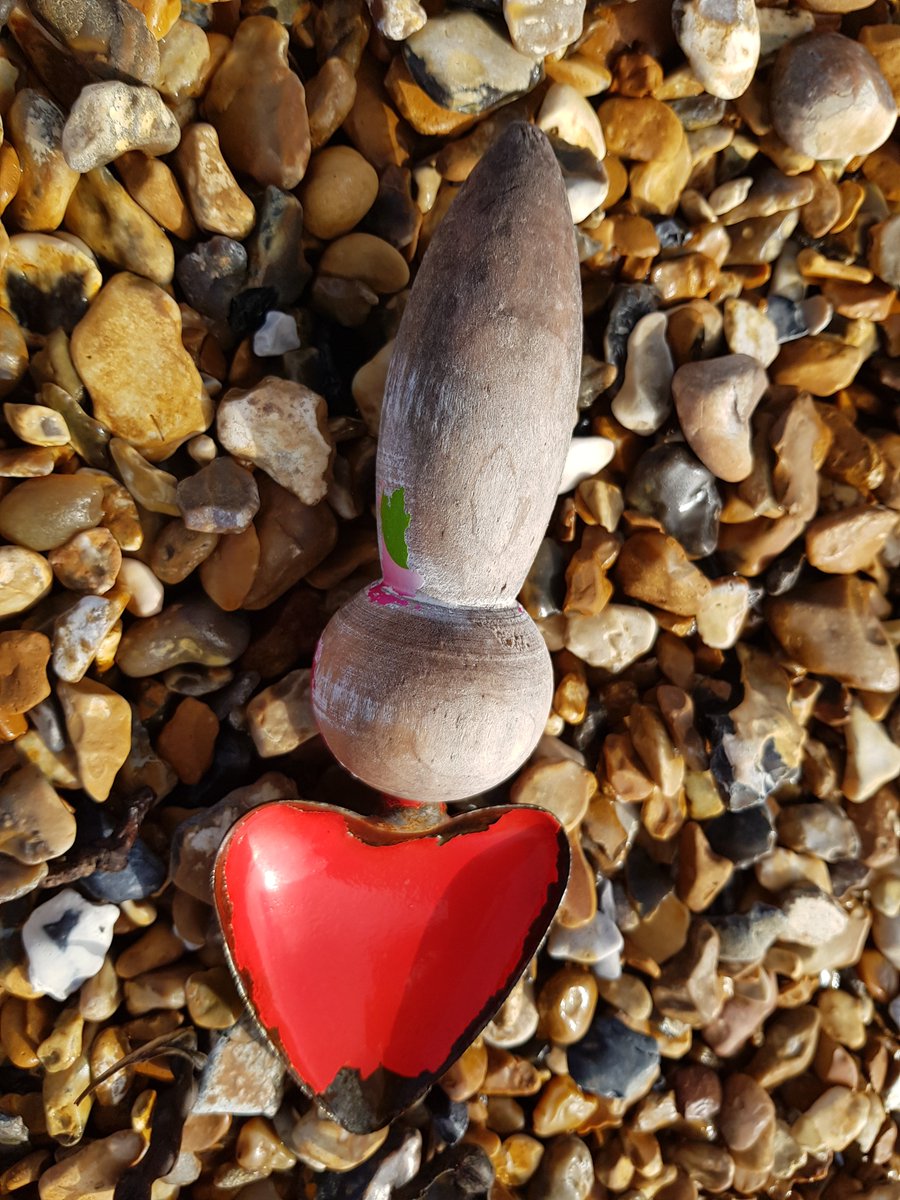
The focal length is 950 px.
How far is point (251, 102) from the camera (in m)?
0.162
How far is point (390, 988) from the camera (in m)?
0.166
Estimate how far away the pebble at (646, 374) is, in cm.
17.9
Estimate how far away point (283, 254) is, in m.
0.166
